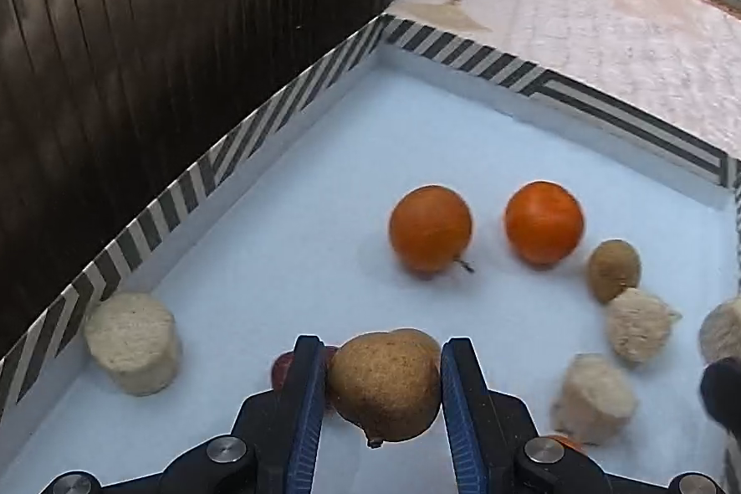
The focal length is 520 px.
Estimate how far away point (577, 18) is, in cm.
39.2
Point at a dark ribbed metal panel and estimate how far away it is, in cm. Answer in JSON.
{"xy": [12, 20], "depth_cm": 20.9}
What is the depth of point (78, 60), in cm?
26.9
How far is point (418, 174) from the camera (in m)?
0.239
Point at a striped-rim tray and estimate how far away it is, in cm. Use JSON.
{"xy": [187, 196], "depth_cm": 18.3}
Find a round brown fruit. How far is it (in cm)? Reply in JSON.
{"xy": [385, 384], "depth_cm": 10.9}
